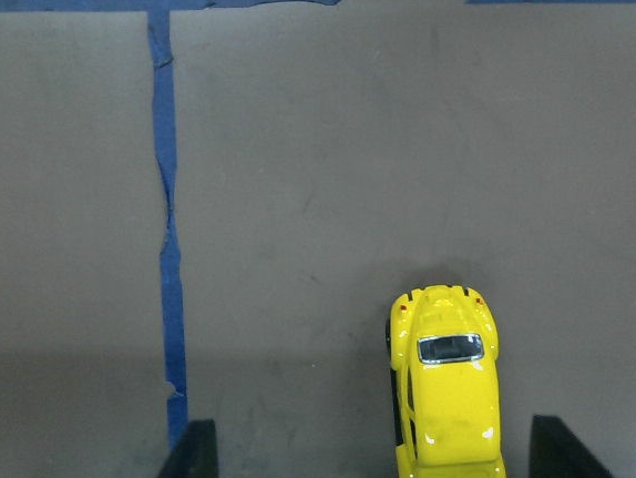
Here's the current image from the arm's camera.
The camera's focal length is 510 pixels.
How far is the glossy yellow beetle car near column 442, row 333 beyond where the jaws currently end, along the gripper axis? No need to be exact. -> approx. 5 centimetres
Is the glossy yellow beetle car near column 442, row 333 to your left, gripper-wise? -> no
